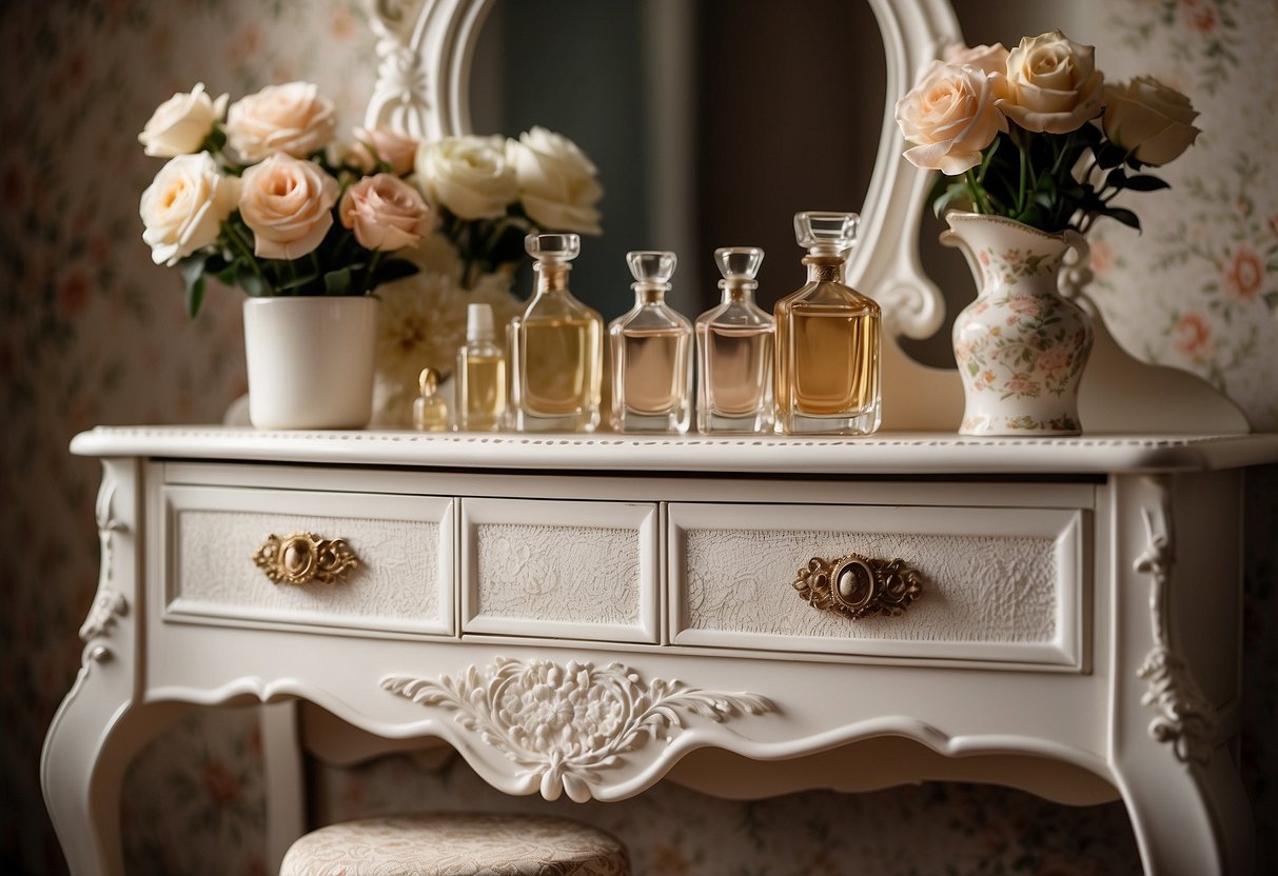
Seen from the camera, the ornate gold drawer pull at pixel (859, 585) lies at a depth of 145 cm.
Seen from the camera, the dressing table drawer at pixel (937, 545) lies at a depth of 144 cm.
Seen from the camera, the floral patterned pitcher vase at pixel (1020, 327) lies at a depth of 153 cm.
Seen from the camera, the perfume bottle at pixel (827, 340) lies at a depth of 158 cm.
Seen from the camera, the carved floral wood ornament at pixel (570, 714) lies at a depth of 152 cm.
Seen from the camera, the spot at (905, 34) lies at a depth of 176 cm.
